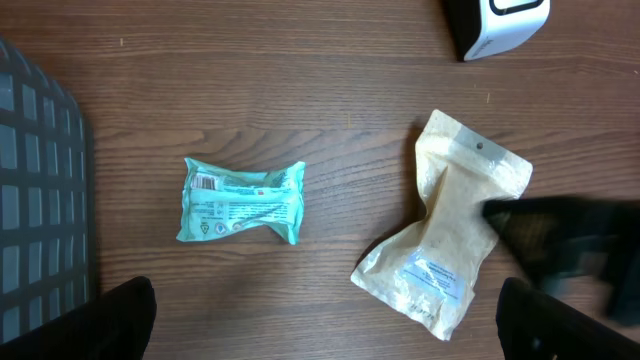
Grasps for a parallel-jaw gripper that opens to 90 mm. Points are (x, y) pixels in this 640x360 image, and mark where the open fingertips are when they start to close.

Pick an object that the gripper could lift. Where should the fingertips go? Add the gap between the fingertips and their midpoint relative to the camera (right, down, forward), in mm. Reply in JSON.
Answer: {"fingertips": [[239, 244], [243, 162]], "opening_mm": 85, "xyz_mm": [-85, 23, 342]}

